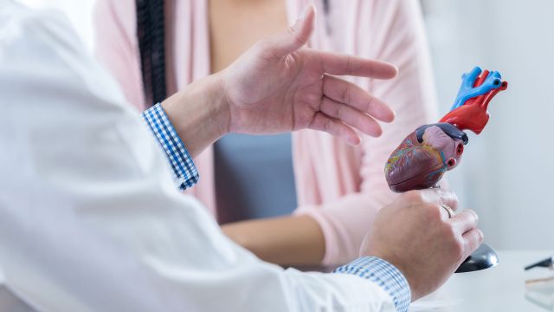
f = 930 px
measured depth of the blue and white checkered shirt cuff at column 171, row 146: 100 centimeters.
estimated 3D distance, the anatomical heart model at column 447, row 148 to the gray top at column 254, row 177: 45 centimeters.
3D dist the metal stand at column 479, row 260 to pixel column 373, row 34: 43 centimeters.
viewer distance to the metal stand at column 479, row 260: 94 centimeters.
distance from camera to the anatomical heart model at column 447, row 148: 88 centimeters.
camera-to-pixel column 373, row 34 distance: 126 centimeters.
